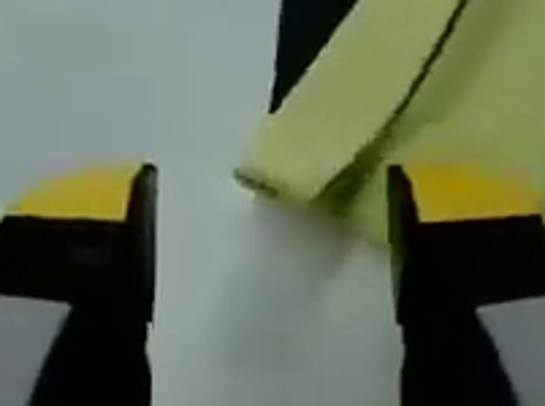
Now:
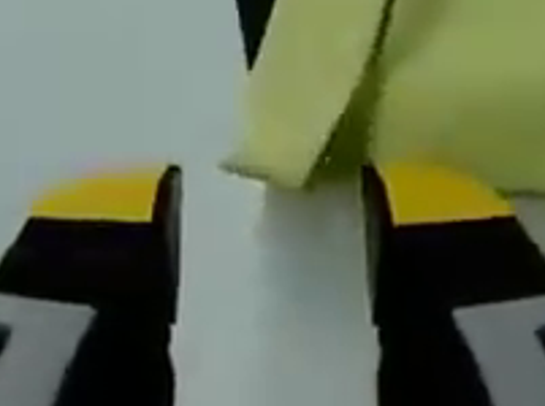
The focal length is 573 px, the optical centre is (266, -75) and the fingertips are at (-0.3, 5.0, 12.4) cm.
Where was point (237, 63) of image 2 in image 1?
[260, 94]
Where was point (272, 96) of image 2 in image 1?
[290, 128]
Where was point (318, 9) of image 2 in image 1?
[350, 73]
